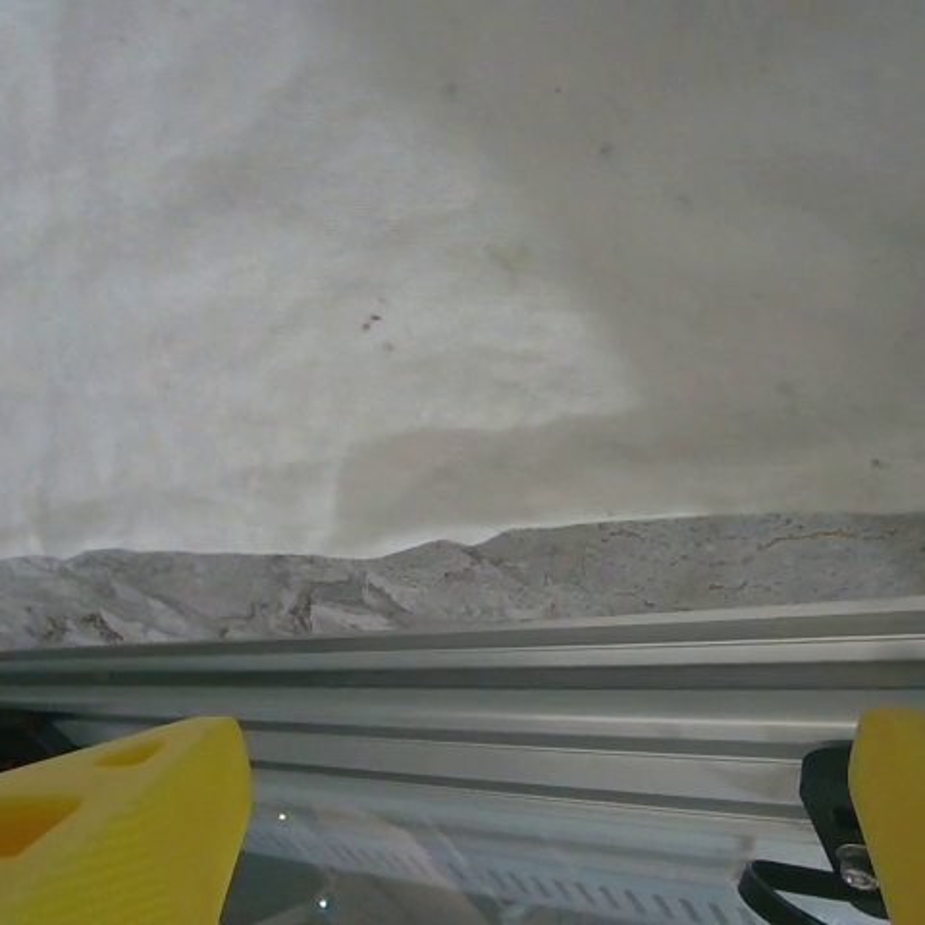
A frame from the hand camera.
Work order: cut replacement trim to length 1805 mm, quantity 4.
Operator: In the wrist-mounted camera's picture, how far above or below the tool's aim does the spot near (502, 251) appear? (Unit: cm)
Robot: 4.8 centimeters up
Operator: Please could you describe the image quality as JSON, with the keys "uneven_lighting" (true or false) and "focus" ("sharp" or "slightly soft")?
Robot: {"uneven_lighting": true, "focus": "slightly soft"}
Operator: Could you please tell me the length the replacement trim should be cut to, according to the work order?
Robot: 1805 mm
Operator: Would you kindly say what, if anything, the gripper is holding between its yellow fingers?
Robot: Nothing; it isn't holding anything
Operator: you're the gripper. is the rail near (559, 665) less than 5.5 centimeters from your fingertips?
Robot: No
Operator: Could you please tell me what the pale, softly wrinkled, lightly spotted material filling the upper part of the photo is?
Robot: A piece of cloth
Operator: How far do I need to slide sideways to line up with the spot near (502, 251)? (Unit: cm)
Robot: 0.8 centimeters left
